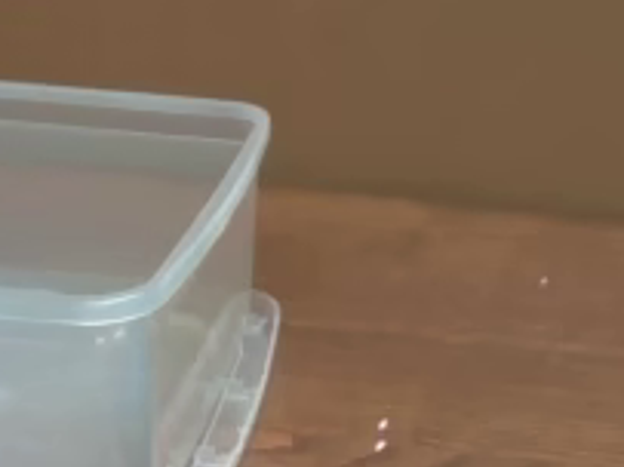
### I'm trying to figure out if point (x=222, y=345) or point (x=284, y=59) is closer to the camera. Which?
point (x=222, y=345)

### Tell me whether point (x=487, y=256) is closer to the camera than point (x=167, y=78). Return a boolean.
true

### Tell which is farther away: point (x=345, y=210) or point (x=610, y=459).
point (x=345, y=210)

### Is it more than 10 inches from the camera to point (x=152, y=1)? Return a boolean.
true

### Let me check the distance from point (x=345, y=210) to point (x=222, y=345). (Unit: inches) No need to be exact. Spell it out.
nine inches

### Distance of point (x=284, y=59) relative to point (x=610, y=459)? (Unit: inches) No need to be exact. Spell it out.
thirteen inches

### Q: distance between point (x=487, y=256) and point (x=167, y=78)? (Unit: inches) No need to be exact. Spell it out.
nine inches

